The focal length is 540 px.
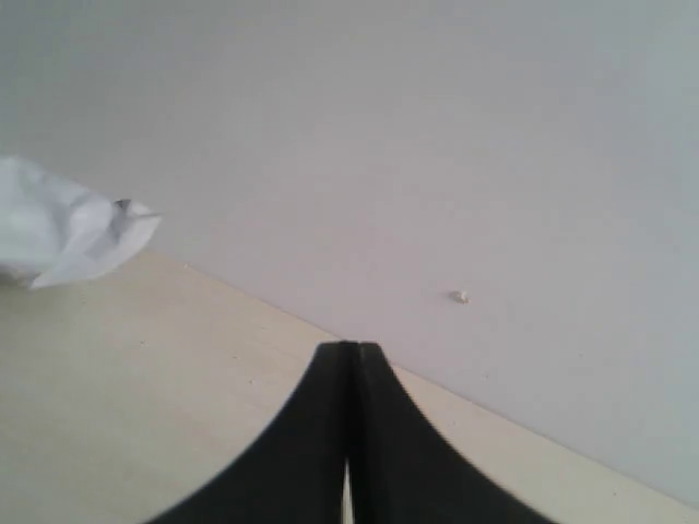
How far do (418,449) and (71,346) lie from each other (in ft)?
1.59

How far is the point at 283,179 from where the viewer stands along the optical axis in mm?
667

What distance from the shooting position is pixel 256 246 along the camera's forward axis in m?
0.70

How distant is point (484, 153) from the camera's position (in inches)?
24.54

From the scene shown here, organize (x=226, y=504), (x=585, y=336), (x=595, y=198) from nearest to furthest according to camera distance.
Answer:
(x=226, y=504) < (x=595, y=198) < (x=585, y=336)

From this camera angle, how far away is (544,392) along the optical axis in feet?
2.37

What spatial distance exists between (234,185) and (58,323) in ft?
0.85

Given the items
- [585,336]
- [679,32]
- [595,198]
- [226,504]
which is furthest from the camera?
[585,336]

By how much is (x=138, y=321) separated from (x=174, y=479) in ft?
0.68

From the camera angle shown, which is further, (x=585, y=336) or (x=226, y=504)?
(x=585, y=336)

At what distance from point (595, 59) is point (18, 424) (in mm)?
619

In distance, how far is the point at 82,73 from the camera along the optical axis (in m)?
0.66

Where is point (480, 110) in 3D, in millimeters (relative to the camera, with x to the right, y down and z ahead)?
(149, -143, 607)

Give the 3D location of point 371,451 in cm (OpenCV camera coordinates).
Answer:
(0.3, 3.0, 7.6)

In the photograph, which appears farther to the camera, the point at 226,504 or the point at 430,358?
the point at 430,358

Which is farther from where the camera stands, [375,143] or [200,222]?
[200,222]

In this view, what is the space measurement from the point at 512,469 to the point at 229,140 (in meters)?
0.51

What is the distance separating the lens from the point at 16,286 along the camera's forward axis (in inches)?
20.81

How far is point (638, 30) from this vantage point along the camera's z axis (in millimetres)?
559

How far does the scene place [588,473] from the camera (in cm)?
70.3

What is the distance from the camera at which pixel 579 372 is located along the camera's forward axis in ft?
2.31

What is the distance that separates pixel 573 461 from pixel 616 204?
348 millimetres

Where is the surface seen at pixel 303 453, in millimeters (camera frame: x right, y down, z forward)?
(-6, 30, 74)
